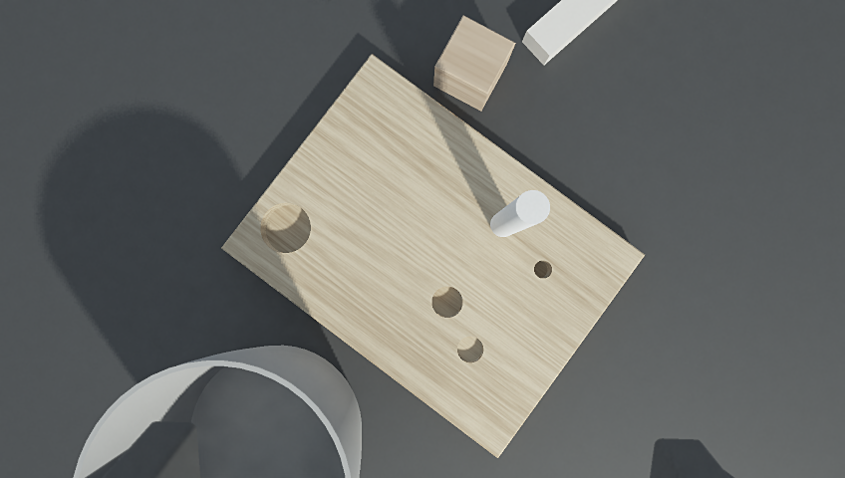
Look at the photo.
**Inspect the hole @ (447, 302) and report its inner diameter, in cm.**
1.1 cm

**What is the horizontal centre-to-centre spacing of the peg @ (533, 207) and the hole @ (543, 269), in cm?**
2.2 cm

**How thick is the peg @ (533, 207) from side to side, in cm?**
0.9 cm

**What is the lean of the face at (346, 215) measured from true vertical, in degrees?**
90 deg

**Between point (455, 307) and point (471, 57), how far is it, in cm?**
8.9 cm

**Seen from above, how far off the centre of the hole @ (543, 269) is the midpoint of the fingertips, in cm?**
5.6 cm

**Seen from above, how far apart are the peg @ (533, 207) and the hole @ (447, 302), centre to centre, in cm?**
3.5 cm

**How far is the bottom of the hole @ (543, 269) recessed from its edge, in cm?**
0.7 cm

